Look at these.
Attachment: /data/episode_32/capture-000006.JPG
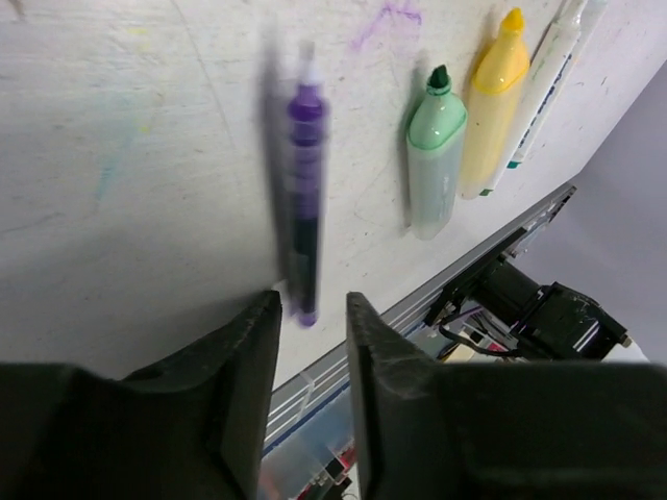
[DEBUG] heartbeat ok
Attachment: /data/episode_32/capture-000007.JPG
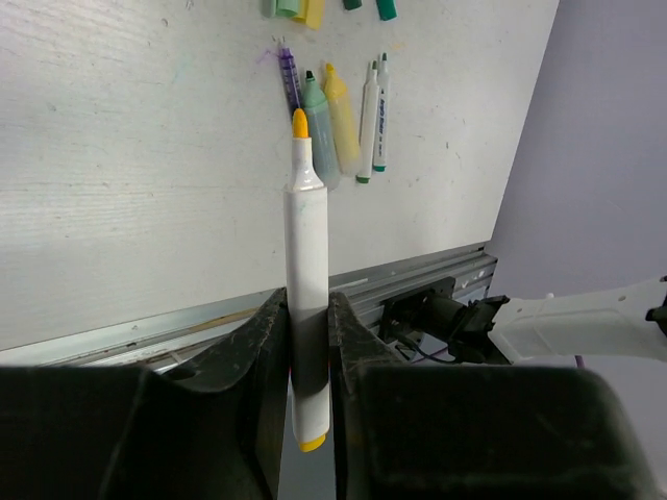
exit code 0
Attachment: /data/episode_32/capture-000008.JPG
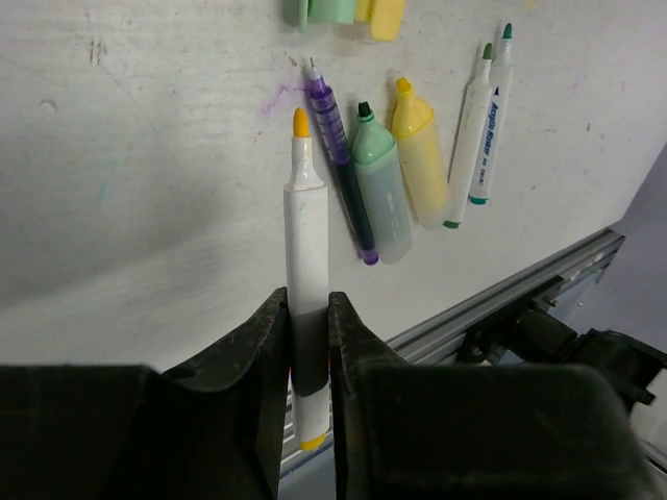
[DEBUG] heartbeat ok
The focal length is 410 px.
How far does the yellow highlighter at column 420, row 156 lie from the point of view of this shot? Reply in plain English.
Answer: Relative to the camera, the yellow highlighter at column 420, row 156 sits at a depth of 206 mm.
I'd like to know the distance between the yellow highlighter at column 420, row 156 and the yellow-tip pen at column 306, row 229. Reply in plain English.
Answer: The real-world distance between the yellow highlighter at column 420, row 156 and the yellow-tip pen at column 306, row 229 is approximately 116 mm.
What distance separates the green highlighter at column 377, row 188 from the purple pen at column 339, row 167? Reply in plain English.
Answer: The distance of the green highlighter at column 377, row 188 from the purple pen at column 339, row 167 is about 25 mm.
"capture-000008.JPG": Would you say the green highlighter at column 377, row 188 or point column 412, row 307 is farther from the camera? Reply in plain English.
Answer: Of the green highlighter at column 377, row 188 and point column 412, row 307, the camera is farther from point column 412, row 307.
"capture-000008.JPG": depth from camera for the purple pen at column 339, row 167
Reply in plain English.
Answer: The range from the camera to the purple pen at column 339, row 167 is 186 mm.
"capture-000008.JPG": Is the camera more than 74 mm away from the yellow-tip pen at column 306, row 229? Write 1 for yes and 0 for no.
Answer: 1
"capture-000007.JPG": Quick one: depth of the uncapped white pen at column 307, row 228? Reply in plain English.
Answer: Relative to the camera, the uncapped white pen at column 307, row 228 sits at a depth of 113 mm.
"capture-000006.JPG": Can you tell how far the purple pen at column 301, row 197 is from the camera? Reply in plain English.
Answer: The camera depth at the purple pen at column 301, row 197 is 118 mm.
